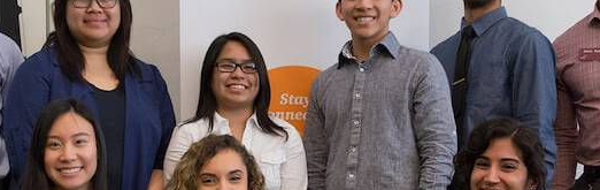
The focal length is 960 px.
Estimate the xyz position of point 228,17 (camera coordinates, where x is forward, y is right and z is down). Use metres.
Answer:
(3.37, -0.25, -0.27)

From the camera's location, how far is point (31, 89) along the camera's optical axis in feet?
9.17

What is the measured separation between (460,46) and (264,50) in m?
0.67

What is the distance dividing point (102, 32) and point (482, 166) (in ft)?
3.88

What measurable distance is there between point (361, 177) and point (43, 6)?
156cm

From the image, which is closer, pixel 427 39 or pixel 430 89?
pixel 430 89

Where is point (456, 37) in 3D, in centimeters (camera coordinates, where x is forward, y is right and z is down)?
(335, 54, -20)

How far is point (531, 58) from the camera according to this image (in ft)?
10.0

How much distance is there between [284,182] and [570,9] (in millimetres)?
1768

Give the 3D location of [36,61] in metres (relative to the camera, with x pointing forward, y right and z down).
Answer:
(2.85, -0.80, -0.10)

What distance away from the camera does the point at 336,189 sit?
2958 mm

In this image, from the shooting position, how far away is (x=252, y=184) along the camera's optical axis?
9.18 ft

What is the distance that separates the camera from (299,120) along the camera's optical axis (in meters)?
3.39

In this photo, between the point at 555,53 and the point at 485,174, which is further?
the point at 555,53

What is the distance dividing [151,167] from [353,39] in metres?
0.78

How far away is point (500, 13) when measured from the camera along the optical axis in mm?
3240

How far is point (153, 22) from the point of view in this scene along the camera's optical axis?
372cm

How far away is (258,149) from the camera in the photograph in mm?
2980

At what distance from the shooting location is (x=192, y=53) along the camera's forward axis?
334cm

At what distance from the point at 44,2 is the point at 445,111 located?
1696 mm
